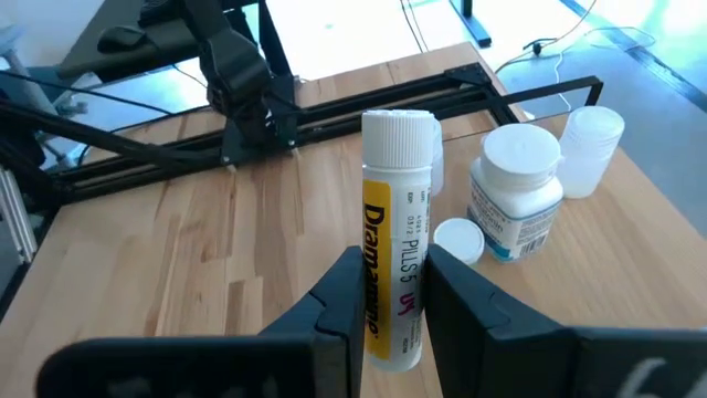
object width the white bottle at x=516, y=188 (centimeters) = 5
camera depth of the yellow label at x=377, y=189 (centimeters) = 9
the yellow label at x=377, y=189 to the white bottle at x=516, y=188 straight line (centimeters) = 13
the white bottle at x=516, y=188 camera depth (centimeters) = 19
